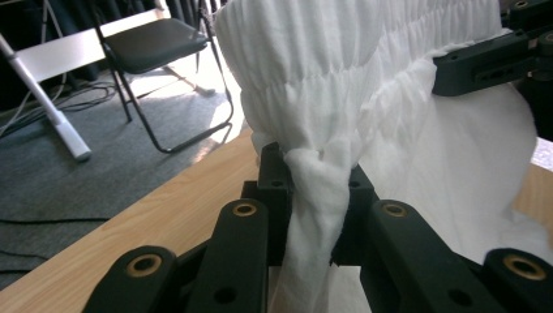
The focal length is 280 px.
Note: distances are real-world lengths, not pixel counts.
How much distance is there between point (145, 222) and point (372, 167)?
33.4 centimetres

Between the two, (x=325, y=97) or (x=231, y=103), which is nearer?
(x=325, y=97)

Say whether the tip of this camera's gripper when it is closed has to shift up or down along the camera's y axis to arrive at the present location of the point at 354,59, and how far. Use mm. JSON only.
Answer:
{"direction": "up", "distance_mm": 38}

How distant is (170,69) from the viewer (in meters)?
1.946

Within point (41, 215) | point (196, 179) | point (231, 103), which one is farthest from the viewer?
point (231, 103)

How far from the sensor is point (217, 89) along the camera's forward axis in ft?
5.693

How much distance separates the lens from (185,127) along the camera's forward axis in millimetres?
1502

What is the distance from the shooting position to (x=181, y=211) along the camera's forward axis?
376 millimetres

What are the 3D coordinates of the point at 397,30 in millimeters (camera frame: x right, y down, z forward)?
(59, -61, 137)

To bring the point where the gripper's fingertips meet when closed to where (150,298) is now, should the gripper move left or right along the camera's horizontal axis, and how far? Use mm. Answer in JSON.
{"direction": "left", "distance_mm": 31}

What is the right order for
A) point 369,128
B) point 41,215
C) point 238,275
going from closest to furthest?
point 238,275, point 369,128, point 41,215

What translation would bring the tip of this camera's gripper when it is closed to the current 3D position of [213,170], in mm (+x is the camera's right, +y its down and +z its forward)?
(-105, 13, 312)

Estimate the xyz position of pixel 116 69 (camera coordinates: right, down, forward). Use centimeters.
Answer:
(-64.6, -35.2, 113.7)

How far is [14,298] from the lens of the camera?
31.1 cm

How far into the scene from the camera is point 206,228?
0.356 meters

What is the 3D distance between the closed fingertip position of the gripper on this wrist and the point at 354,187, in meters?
0.034

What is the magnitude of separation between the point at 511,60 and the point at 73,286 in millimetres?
425

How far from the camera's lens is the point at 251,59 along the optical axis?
0.085 m

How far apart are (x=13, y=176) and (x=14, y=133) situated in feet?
1.254

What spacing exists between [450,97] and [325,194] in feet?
0.418

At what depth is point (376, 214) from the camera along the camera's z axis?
2.81 inches

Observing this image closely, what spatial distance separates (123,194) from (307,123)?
1309mm

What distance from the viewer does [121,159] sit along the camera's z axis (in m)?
1.354

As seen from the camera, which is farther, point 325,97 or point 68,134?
point 68,134

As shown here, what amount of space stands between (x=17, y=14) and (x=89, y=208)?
108.6cm

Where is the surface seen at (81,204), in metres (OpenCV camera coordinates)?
(-0.819, 0.199, 1.179)
